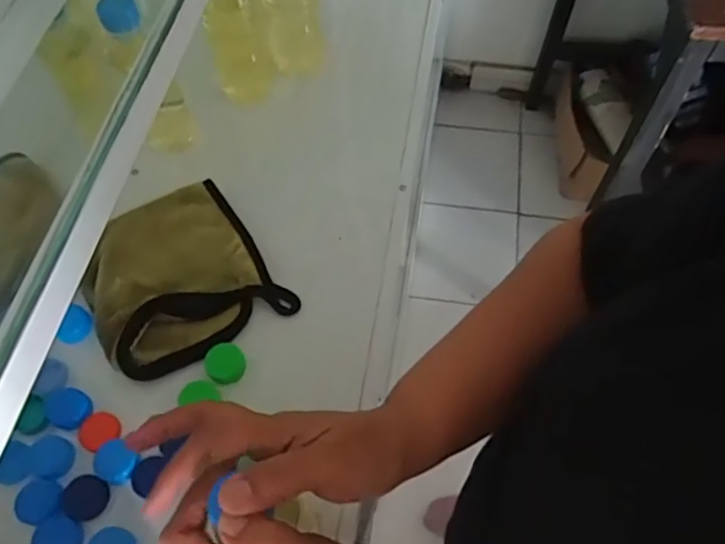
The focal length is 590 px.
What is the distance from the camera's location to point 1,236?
534mm

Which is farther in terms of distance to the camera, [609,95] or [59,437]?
[609,95]

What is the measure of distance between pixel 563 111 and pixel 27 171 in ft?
4.552

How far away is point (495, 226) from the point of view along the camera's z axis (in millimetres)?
1507

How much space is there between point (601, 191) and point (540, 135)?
2.476ft

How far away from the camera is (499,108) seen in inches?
64.30

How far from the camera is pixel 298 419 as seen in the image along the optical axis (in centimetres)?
32.7

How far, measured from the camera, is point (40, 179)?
56.7 centimetres

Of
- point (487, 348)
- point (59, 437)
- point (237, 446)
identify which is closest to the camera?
point (237, 446)

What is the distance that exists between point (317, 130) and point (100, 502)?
28.43 inches

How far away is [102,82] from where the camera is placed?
1.806ft

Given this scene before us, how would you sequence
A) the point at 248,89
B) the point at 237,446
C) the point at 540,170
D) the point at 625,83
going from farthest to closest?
the point at 540,170 → the point at 625,83 → the point at 248,89 → the point at 237,446

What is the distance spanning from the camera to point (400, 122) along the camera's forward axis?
1.053 metres

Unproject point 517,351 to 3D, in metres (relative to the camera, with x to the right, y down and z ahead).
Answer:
(0.100, 0.051, 0.378)

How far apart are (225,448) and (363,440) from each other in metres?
0.073

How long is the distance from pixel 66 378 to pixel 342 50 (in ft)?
2.160

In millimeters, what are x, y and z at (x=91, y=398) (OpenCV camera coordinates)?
(-221, 103, 480)

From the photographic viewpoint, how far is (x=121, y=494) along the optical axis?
17.77 inches

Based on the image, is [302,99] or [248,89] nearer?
[248,89]

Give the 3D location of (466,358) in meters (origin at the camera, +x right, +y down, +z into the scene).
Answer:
(0.066, 0.055, 0.377)

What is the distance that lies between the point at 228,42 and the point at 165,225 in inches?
7.51

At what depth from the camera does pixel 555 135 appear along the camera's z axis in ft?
5.192

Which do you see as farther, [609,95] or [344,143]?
[609,95]
